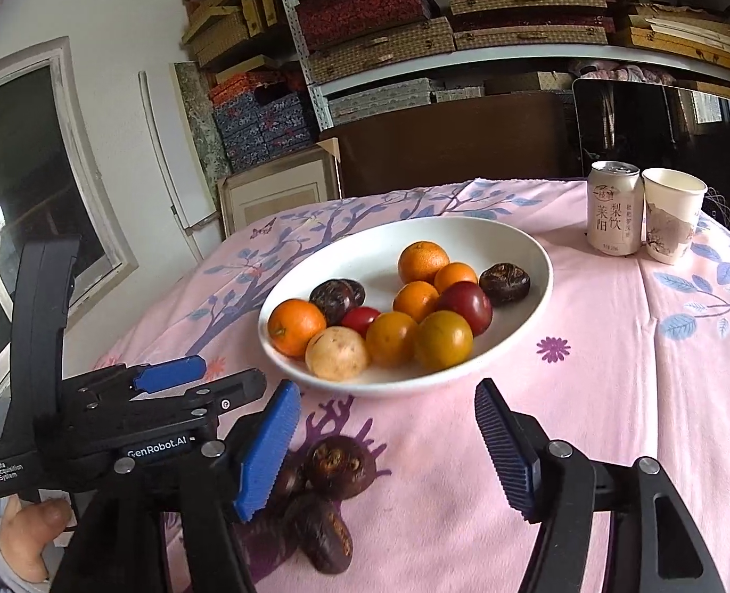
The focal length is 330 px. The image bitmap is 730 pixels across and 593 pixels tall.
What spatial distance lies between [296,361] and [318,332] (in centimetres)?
3.3

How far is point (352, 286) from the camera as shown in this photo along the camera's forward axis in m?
0.280

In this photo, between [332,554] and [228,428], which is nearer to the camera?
[332,554]

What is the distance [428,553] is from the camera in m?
0.121

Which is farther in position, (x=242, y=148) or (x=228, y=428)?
(x=242, y=148)

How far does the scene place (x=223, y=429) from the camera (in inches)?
8.74

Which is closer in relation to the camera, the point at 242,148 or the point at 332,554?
the point at 332,554

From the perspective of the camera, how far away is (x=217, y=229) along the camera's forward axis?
4.892 ft

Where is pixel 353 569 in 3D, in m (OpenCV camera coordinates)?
(-0.009, 0.137, 0.122)

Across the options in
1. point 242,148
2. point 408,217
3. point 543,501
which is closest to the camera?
point 543,501

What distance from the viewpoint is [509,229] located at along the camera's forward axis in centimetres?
29.6

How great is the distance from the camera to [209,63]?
116.3cm

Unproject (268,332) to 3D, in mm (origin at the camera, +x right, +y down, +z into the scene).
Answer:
(-74, 28, 244)

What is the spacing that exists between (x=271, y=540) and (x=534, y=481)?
0.157 m

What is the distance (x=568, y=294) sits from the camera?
0.241m

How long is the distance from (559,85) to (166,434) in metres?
1.287

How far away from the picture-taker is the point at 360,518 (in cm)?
14.7

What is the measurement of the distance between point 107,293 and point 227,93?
1.053 metres

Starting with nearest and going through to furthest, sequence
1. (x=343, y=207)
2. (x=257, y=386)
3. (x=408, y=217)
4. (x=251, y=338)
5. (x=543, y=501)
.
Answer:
1. (x=543, y=501)
2. (x=257, y=386)
3. (x=251, y=338)
4. (x=408, y=217)
5. (x=343, y=207)

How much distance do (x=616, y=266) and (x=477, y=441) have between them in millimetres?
226

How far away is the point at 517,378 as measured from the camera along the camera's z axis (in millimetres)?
194

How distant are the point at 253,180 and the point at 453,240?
121.8 centimetres

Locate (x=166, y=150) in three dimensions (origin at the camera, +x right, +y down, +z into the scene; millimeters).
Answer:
(-899, -648, 1165)
